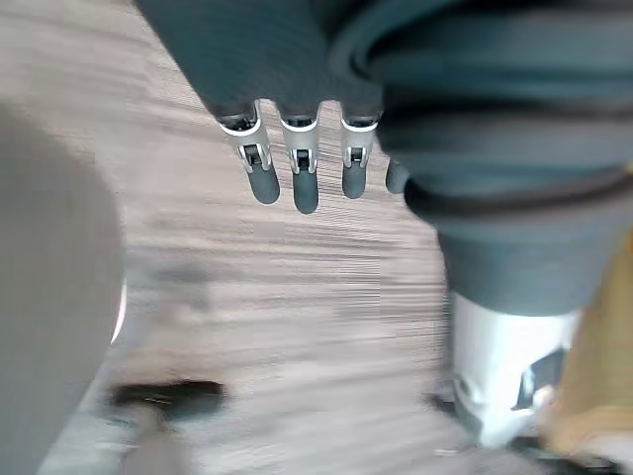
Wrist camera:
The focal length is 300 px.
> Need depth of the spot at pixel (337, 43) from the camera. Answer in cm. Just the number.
5.4
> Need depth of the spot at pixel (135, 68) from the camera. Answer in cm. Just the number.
48.6
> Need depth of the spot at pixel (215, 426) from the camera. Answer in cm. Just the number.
53.0
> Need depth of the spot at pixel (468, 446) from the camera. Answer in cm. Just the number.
74.0
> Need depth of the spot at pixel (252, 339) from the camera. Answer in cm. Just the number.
55.4
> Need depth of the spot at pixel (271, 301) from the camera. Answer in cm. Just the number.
56.7
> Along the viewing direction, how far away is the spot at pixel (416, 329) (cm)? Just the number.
69.4
